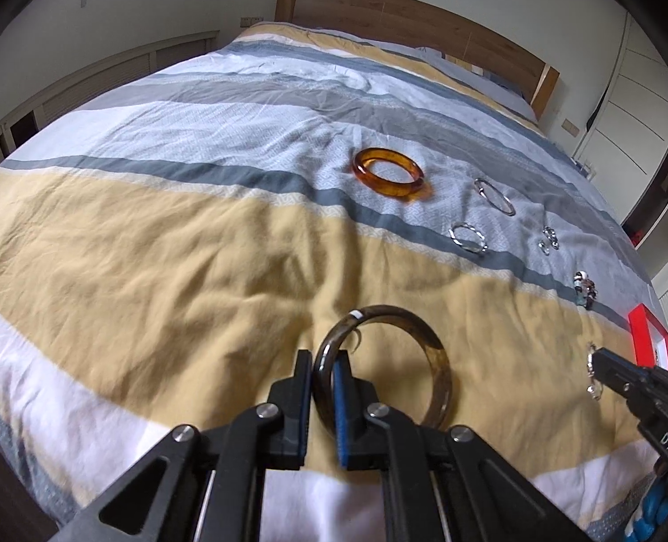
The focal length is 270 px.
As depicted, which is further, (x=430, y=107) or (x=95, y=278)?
(x=430, y=107)

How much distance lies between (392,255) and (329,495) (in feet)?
0.519

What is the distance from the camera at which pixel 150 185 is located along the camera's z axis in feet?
0.636

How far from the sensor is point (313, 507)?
92 millimetres

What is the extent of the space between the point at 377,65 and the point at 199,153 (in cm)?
100.3

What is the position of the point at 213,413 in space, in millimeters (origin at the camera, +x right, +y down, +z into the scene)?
(-56, 67, 107)

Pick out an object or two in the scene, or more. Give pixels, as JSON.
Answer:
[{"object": "dark brown bangle", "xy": [433, 356]}, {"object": "red box", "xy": [649, 342]}]

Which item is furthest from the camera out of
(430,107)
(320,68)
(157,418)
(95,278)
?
(320,68)

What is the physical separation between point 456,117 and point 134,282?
0.702 metres

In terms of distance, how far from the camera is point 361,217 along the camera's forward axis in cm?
21.4

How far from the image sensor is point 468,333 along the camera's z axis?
16.6 cm

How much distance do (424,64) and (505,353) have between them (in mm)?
1423

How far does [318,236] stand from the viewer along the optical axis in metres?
0.181

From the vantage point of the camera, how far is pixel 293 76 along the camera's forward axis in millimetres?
501

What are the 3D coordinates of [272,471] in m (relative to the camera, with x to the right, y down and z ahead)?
(-0.028, 0.093, 0.100)

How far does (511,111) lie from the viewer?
1.062 metres

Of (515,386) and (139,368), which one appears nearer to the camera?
(139,368)

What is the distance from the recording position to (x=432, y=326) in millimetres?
165
